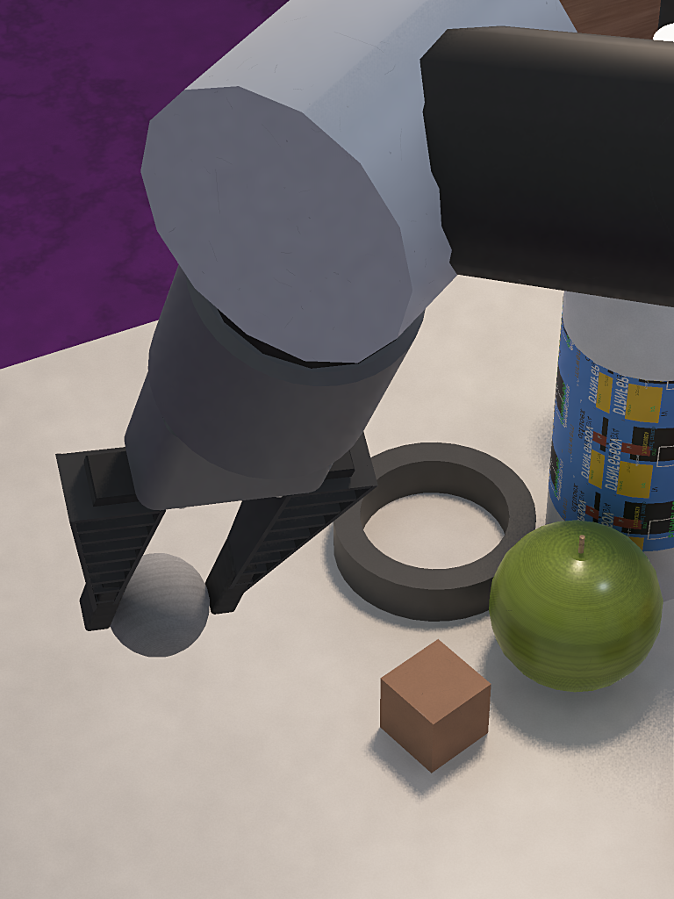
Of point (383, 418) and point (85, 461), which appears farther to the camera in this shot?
point (383, 418)

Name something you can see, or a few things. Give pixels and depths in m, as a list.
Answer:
- block (434, 705): 1.113 m

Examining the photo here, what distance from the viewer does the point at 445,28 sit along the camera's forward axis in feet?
1.992

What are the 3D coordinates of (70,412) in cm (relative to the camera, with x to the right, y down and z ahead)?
(-14.5, -2.0, 130.6)

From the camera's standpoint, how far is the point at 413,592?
1.184 metres

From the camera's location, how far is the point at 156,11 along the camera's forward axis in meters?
2.790

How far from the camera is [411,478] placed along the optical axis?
4.105 ft

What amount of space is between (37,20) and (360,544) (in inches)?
67.19

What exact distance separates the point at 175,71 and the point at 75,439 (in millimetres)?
1478

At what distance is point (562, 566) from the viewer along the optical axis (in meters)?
1.122

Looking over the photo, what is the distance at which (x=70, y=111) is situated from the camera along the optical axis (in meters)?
2.656

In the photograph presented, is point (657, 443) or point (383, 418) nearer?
point (657, 443)

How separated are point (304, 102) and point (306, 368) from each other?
119 millimetres

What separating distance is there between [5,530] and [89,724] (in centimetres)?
13.9

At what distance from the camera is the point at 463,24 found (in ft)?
2.002

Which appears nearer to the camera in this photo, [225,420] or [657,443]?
[225,420]

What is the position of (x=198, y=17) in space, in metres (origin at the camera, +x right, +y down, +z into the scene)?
(-0.161, -0.503, 2.782)

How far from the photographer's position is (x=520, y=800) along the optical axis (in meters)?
1.119
